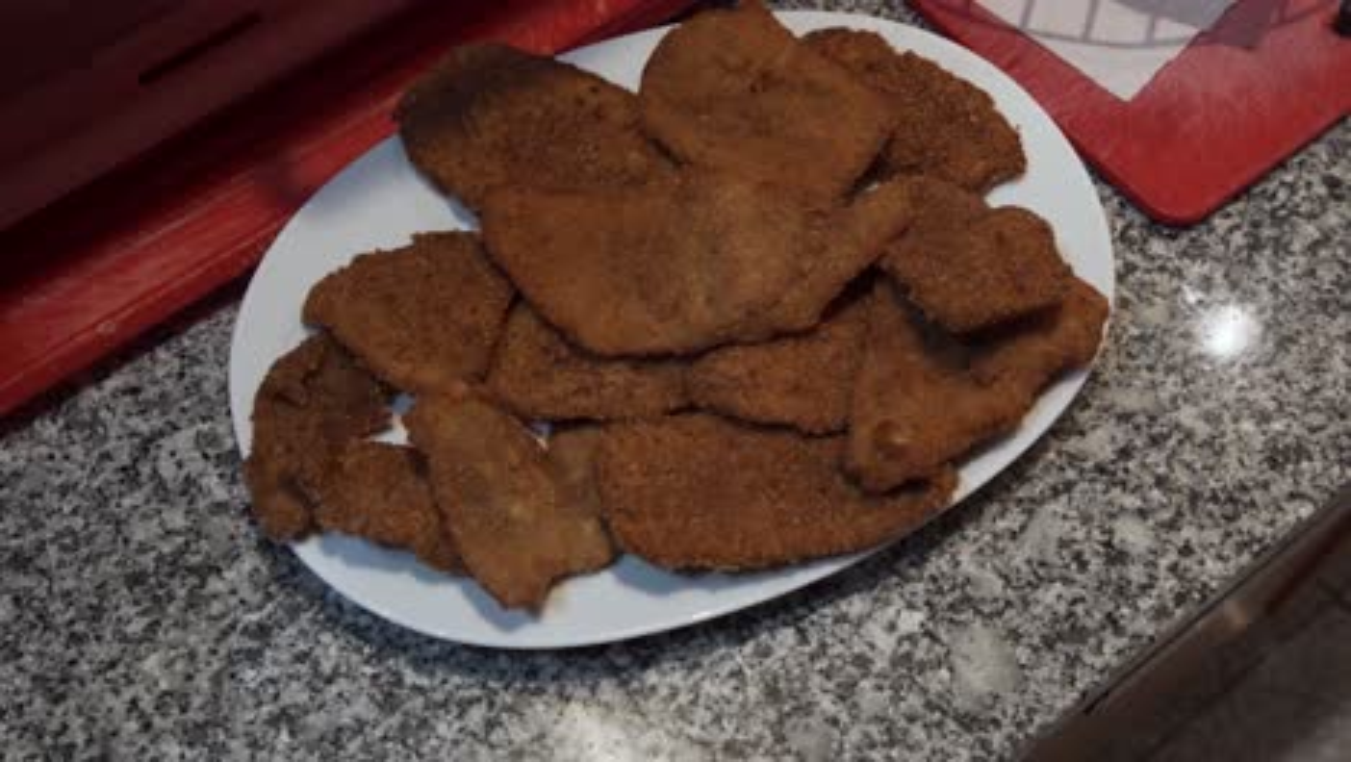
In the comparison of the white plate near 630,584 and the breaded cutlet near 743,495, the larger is the white plate.
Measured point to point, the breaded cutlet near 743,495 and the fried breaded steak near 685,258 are 9.7 centimeters apart.
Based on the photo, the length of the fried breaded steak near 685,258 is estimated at 15.7 centimeters.
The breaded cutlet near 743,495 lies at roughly 76.5 centimeters from the camera.
